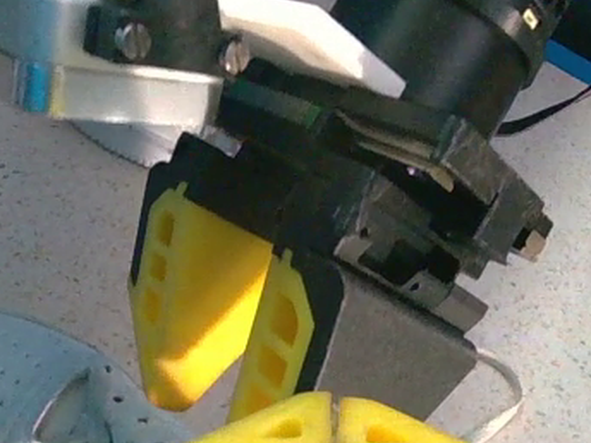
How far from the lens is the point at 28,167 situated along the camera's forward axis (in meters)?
0.404

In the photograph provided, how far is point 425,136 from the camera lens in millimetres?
133

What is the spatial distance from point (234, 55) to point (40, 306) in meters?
0.258

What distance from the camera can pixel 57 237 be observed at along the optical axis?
1.238 feet

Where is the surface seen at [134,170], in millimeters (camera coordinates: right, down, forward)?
(-101, -32, 427)

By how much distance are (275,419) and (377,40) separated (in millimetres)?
107

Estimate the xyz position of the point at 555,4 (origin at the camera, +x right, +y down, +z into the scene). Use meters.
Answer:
(0.069, -0.058, 0.172)

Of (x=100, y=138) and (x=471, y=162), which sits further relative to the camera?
(x=100, y=138)

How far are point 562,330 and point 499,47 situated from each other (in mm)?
322

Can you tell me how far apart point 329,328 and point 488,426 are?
10.64 inches

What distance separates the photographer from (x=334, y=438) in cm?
7.8

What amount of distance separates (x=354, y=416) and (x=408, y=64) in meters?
0.101

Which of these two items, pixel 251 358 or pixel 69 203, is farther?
pixel 69 203

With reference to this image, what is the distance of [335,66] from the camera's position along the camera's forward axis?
0.149 m

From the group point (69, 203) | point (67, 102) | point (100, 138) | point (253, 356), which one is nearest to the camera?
point (67, 102)

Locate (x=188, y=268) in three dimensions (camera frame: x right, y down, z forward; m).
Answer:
(-0.029, 0.013, 0.186)

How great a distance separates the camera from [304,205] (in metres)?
0.146

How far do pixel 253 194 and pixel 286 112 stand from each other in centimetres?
3.5

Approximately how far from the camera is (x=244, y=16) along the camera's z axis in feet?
0.419

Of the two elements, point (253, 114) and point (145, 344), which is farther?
point (145, 344)

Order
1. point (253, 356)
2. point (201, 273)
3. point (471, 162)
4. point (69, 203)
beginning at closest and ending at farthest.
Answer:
1. point (471, 162)
2. point (253, 356)
3. point (201, 273)
4. point (69, 203)

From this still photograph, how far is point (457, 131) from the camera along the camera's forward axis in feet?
0.425

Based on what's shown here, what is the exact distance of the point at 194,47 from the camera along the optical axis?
124 millimetres
